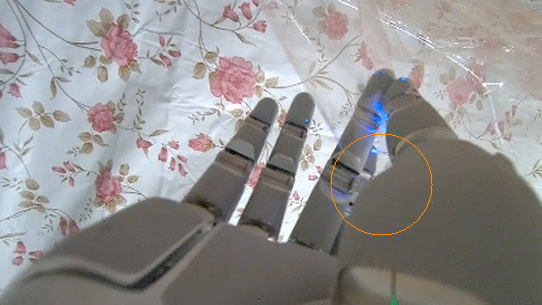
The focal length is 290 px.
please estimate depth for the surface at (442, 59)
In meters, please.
0.548 metres or so.

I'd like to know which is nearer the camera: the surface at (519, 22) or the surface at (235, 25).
The surface at (519, 22) is nearer.

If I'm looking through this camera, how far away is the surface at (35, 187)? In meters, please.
It's about 0.659 metres away.

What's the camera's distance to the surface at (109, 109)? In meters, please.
It's roughly 0.615 metres from the lens.

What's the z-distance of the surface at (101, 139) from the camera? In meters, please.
Close to 0.628 metres.

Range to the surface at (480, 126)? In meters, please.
The depth is 0.584 metres.

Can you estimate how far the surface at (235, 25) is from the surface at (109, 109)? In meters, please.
About 0.277 metres.

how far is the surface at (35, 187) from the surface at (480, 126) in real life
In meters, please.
roughly 0.932 metres

